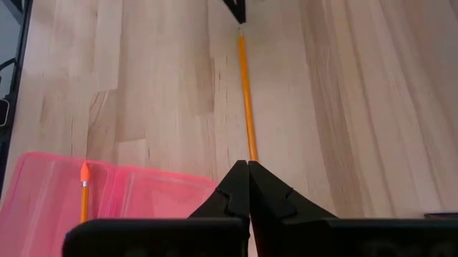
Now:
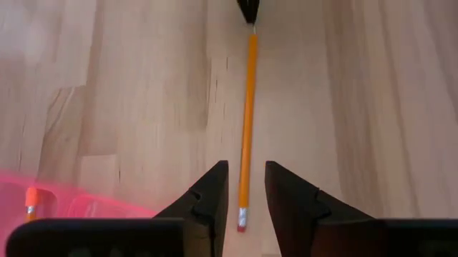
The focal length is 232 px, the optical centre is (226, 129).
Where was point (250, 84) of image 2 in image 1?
[245, 75]
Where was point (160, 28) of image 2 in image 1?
[172, 39]
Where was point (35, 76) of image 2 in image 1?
[77, 84]
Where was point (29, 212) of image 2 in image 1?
[84, 186]
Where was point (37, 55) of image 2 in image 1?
[77, 68]
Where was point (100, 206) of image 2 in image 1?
[136, 178]
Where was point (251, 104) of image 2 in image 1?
[247, 90]
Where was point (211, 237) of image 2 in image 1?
on the gripper
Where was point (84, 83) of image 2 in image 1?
[115, 87]
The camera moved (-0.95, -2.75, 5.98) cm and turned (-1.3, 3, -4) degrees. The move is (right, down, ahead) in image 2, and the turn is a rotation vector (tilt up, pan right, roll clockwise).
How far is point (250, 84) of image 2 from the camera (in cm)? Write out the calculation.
Same point in image 1: (245, 75)
Lens distortion: small
With the camera's turn undone = (245, 75) rotated by (1.3, -3, 4) degrees = (237, 71)
Disparity in x = 237 − 250 = -13 px
Pixels from centre = 237 − 226 = 11 px
Depth = (focal length × move right − pixels from centre × move ahead) ÷ disparity = (232 × (-0.95) − 11 × 5.98) ÷ (-13) = (-220.4 − 65.78) ÷ (-13) = -286.18 ÷ (-13) = 22.0 cm
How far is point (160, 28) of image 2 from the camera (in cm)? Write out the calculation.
Same point in image 1: (172, 39)
Lens distortion: small
With the camera's turn undone = (172, 39) rotated by (1.3, -3, 4) degrees = (165, 28)
Disparity in x = 165 − 160 = 5 px, too small to triangulate
Depth ≈ 25.0 cm
